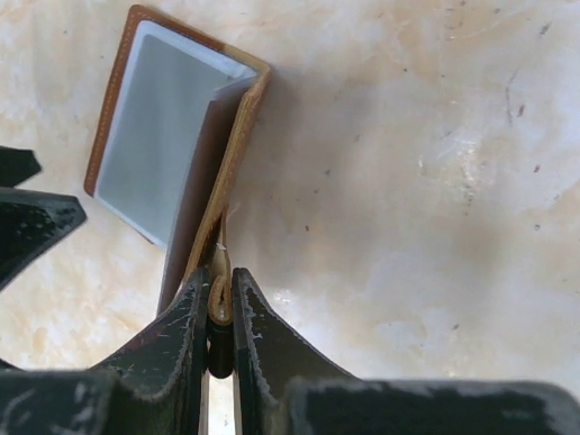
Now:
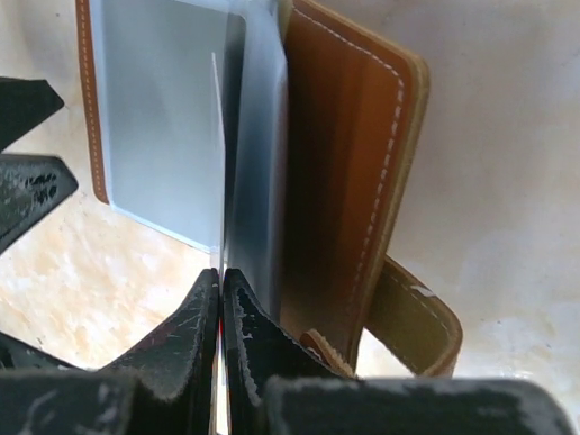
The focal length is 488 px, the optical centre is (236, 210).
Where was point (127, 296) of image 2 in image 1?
[96, 298]
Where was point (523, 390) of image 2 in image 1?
on the gripper
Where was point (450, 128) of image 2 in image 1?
[370, 174]
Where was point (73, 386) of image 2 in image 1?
on the gripper
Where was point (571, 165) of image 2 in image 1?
[442, 207]
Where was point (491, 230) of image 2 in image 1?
[390, 251]
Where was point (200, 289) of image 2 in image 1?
on the gripper
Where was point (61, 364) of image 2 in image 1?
[9, 369]
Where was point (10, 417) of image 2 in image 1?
on the gripper
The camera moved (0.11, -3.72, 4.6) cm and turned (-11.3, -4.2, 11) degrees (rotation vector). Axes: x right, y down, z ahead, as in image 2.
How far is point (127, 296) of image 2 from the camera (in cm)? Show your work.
Same point in image 1: (96, 298)
Lens distortion: small
Without the rotation = (96, 298) rotated by (11.3, 4.2, -11) degrees = (146, 221)
Shift in y = 221 - 296 = -75 px
Pixels from centre = 221 - 210 = 11 px
Depth = (focal length * move down - pixels from centre * move ahead) / shift = (488 * (-3.72) - 11 * 4.6) / (-75) = (-1815.36 - 50.6) / (-75) = -1865.96 / (-75) = 24.9 cm
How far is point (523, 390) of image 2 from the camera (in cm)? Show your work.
Same point in image 1: it moves with the camera, so can't triangulate
Depth by eye ~ 3.3 cm
